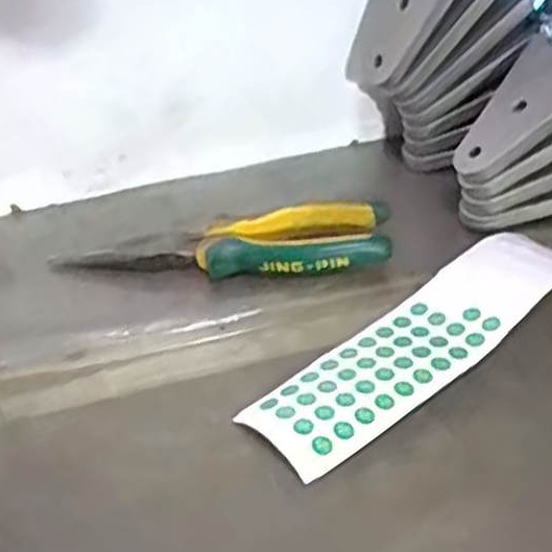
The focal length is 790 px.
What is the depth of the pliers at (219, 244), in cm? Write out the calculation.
Edges: (49, 263), (385, 235)
Physical size across the view: about 19.6 cm
Size in the image = sqrt((385 - 49)^2 + (263 - 235)^2) = 337 px
Depth = focal length * physical size / size in the image = 790 * 19.6 / 337 = 45.9 cm
